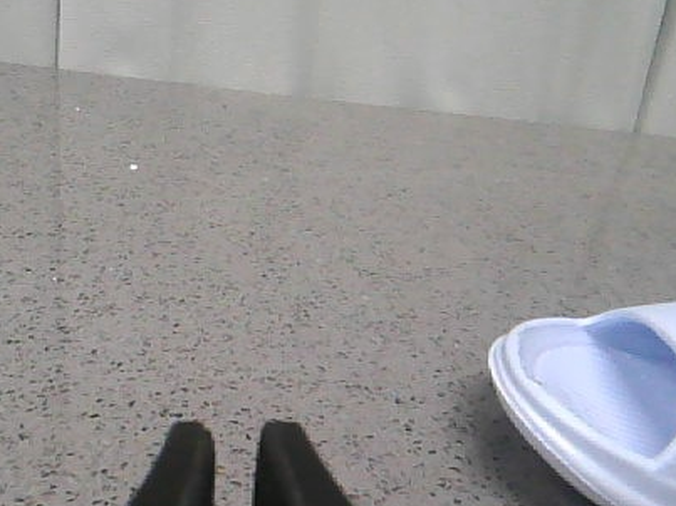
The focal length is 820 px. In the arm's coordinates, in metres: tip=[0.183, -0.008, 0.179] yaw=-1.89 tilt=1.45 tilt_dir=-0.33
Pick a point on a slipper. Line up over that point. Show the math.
Slipper: pixel (646, 404)
Where the gripper would land: below the picture
Error right in the picture: about 0.127 m
Error up in the picture: about 0.106 m
Picture right, in the arm's axes = (cos(yaw), sin(yaw)) = (cos(-1.89), sin(-1.89)) = (-0.314, -0.949)
Picture up, in the arm's axes = (-sin(yaw), cos(yaw)) = (0.949, -0.314)
Move = error right * picture right + error up * picture up = 0.127 * (-0.314, -0.949) + 0.106 * (0.949, -0.314) = (0.061, -0.154) m
Goal = tip + move = (0.183, -0.008) + (0.061, -0.154) = (0.244, -0.162) m
Length of the move = sqrt(0.061^2 + (-0.154)^2) = 0.166 m
Lined up before the move (within 0.02 m)? 0.166 >= 0.02, so no
